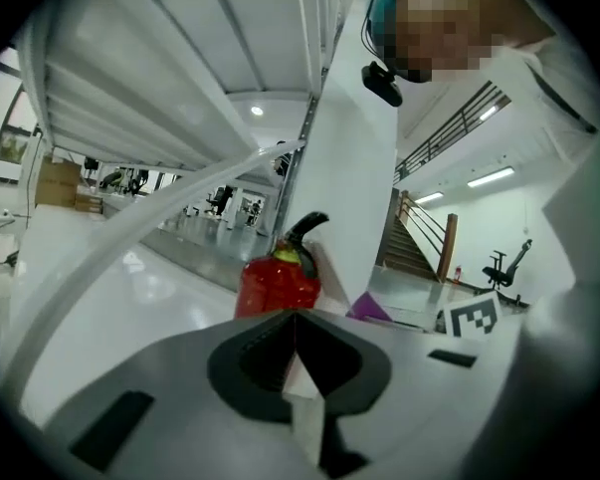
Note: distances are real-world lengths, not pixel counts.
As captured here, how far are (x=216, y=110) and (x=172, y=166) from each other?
65.0cm

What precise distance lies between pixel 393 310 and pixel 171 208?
64.4cm

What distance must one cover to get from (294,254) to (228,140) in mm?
237

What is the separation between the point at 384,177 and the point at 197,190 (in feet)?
1.18

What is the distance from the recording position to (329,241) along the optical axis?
1.069 ft

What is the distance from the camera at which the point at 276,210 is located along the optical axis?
469 mm

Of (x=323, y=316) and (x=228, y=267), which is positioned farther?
(x=228, y=267)

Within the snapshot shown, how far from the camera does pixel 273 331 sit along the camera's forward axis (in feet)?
0.25

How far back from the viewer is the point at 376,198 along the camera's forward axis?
0.31 metres

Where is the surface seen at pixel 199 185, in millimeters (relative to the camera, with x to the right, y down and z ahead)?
(-91, -49, 116)

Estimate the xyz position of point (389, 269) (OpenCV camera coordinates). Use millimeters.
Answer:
(1480, 493, 2265)

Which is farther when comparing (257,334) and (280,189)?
(280,189)

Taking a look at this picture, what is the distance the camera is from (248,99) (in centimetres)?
49.0

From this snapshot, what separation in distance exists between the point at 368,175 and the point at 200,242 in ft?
2.21

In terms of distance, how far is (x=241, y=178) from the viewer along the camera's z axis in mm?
492

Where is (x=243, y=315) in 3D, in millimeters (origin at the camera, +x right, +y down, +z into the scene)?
(-84, 113, 204)

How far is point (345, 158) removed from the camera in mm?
315

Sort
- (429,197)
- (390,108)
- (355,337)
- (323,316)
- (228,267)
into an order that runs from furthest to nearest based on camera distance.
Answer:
(429,197)
(228,267)
(390,108)
(323,316)
(355,337)

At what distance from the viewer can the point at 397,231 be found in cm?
330.3

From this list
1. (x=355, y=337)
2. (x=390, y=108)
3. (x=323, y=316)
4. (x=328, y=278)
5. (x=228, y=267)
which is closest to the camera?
(x=355, y=337)

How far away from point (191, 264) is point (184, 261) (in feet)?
0.14

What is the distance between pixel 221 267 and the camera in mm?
535

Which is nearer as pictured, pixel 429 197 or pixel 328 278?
pixel 328 278
